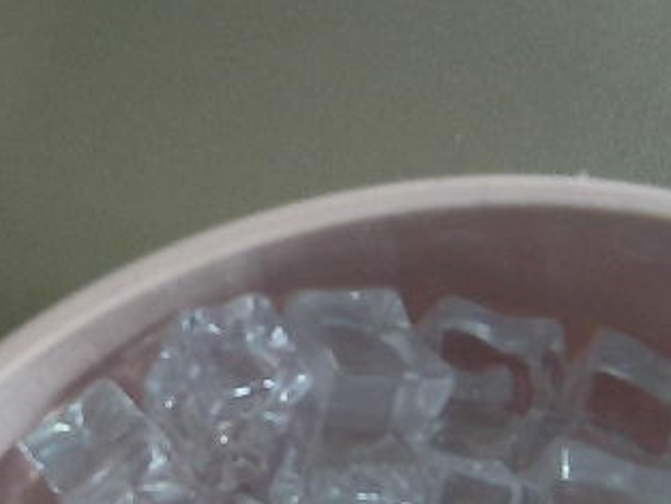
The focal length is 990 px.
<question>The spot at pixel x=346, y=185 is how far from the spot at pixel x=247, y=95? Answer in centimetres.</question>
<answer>2.8 centimetres</answer>
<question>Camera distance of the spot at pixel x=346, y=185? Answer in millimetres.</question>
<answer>214 millimetres</answer>
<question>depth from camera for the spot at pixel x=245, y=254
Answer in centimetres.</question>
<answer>11.8 centimetres</answer>
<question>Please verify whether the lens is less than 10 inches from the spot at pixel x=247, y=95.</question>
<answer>yes</answer>
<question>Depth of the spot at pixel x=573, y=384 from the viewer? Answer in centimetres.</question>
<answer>17.5 centimetres</answer>
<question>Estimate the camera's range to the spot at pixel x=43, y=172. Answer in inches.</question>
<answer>8.0 inches</answer>
